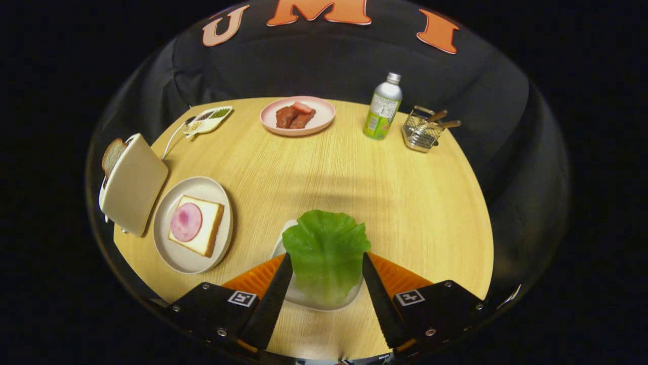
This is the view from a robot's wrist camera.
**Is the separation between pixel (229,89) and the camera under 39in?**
Yes

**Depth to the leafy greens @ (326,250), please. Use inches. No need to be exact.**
Approx. 7in

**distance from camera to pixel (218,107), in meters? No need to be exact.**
Approx. 0.47m

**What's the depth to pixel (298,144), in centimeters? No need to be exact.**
Approx. 35cm

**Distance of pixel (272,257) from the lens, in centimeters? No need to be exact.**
Approx. 21cm

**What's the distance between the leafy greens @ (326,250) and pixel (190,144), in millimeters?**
Approx. 488mm

